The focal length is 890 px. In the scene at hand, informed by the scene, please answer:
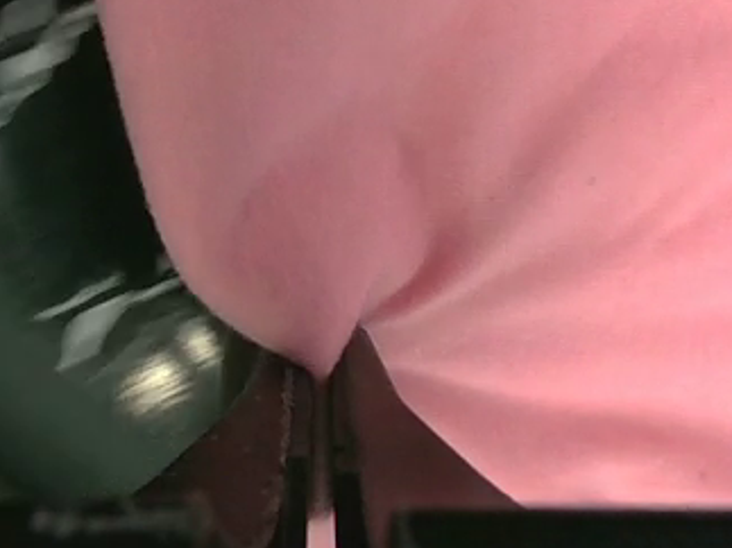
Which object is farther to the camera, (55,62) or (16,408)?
(16,408)

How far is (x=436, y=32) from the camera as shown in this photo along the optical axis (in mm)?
127

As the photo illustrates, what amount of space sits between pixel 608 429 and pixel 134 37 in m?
0.11

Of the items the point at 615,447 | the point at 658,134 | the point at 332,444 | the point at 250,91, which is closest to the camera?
the point at 332,444

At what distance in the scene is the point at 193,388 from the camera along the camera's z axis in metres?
0.16

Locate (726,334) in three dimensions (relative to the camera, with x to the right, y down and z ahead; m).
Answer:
(0.068, 0.011, 0.170)

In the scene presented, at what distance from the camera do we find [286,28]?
0.394 ft

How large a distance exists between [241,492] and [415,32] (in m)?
0.07

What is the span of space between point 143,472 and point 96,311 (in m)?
0.04

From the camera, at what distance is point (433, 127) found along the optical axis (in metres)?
0.13

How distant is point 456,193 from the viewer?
0.14 metres

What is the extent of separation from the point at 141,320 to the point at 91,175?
0.091 feet

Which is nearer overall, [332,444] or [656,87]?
[332,444]

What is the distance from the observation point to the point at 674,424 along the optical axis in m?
0.18

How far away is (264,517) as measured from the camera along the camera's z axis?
0.242ft

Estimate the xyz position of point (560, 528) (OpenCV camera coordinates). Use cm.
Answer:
(0.7, 1.0, 3.5)

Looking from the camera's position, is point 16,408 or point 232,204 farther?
point 16,408

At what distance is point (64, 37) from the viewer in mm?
122

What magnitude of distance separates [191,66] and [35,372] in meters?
0.06

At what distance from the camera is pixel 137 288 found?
0.477ft

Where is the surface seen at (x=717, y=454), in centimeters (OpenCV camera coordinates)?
(7.2, 3.7, 18.7)

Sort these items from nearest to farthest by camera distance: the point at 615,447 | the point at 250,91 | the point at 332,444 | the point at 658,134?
the point at 332,444, the point at 250,91, the point at 658,134, the point at 615,447
